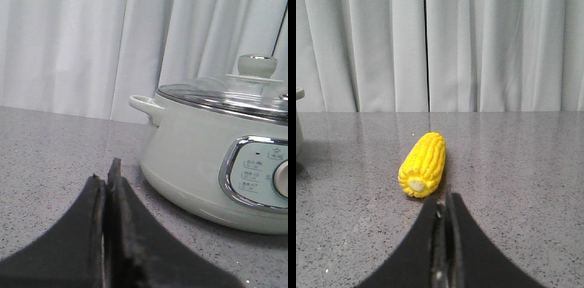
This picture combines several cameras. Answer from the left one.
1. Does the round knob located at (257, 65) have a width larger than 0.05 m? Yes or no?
no
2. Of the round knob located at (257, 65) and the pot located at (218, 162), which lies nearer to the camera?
pot
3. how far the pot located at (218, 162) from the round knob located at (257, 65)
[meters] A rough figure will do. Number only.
0.15
